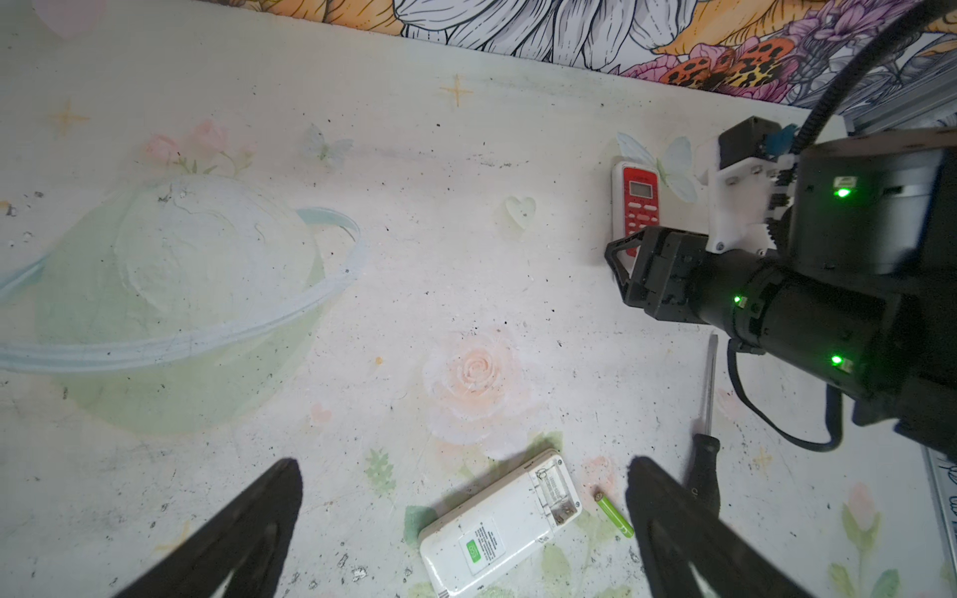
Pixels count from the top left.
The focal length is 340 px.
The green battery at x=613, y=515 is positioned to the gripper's right.
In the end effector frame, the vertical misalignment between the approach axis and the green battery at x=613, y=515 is twenty-two centimetres down.
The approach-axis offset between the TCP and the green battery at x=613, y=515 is twelve centimetres.
